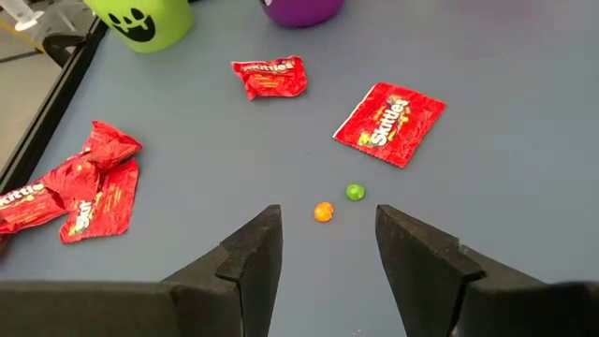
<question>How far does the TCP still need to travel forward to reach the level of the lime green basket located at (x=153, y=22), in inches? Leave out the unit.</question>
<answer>14.2</answer>
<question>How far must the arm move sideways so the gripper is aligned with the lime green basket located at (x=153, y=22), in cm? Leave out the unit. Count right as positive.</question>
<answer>-21.6</answer>
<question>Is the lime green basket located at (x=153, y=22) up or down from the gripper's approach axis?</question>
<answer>up</answer>
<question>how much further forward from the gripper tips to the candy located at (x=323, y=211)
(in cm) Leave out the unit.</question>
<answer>12.5</answer>
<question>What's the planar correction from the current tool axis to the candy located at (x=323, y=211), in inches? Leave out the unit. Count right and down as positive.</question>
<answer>0.3, 2.3</answer>
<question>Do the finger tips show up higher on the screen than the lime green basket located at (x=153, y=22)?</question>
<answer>no</answer>
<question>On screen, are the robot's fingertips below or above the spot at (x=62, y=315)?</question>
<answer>above</answer>
